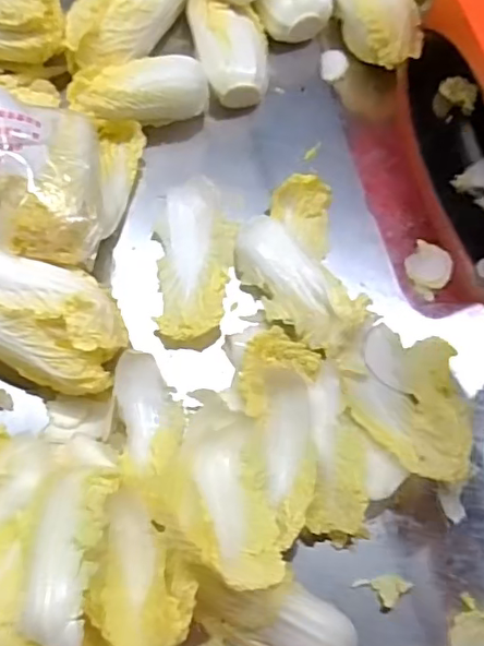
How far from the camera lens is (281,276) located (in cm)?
47.4

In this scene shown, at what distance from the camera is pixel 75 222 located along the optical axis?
0.432 metres

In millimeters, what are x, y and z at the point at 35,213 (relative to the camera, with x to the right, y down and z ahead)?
(-138, -73, 417)

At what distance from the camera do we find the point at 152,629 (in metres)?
0.362

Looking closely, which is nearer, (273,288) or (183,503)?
(183,503)

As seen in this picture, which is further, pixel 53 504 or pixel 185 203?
pixel 185 203

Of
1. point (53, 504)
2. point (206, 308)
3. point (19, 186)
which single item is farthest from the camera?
point (206, 308)

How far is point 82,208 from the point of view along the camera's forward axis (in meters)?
0.437

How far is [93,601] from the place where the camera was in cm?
37.4

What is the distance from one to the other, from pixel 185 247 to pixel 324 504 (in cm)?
21.4

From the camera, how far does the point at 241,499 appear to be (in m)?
0.423

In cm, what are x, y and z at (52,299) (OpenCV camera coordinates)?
(-12.5, -1.5, 41.5)

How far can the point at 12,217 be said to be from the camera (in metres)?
0.417

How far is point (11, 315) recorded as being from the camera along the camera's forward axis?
1.327 ft

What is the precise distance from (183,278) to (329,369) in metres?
0.128

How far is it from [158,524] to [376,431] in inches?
6.28

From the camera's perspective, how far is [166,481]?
0.415 meters

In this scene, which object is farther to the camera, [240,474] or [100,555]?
[240,474]

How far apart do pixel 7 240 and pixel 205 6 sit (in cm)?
27.2

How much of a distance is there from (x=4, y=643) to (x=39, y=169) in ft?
0.949

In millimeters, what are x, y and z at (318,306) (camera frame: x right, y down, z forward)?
(53, -12, 467)

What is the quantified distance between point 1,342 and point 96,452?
3.80 inches

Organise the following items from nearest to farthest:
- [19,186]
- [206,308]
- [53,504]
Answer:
1. [53,504]
2. [19,186]
3. [206,308]
